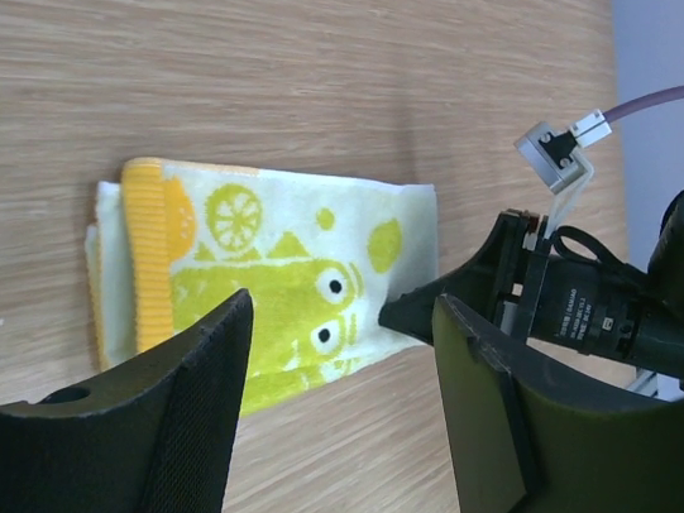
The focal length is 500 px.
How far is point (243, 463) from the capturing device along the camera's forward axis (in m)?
0.30

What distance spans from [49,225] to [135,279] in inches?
1.83

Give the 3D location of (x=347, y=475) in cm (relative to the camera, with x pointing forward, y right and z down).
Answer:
(35.5, 0.4, 15.5)

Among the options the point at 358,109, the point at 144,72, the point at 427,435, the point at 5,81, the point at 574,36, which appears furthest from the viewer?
the point at 574,36

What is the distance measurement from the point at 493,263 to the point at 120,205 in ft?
0.72

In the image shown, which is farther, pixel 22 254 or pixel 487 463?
pixel 22 254

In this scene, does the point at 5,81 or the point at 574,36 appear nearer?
the point at 5,81

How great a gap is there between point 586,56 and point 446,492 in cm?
51.9

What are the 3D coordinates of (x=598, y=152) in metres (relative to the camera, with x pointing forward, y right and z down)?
(0.608, 0.323, -0.131)

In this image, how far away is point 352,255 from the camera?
0.34 metres

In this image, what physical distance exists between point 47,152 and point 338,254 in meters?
0.17

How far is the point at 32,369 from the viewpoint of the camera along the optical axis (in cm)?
23.4

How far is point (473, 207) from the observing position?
0.44 metres

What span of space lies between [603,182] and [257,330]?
0.52m

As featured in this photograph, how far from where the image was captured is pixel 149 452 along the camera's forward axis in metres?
0.07

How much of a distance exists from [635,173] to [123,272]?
2.220 feet

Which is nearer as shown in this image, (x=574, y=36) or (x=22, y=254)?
(x=22, y=254)

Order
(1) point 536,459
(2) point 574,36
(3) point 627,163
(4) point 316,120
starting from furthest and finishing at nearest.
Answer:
1. (3) point 627,163
2. (2) point 574,36
3. (4) point 316,120
4. (1) point 536,459

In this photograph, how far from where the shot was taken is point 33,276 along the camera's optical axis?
0.766ft

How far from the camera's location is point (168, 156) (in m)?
0.27

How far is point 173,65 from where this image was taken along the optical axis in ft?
0.90

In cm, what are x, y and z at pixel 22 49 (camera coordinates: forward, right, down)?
(22.9, -14.8, -9.5)

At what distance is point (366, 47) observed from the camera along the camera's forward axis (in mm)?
361
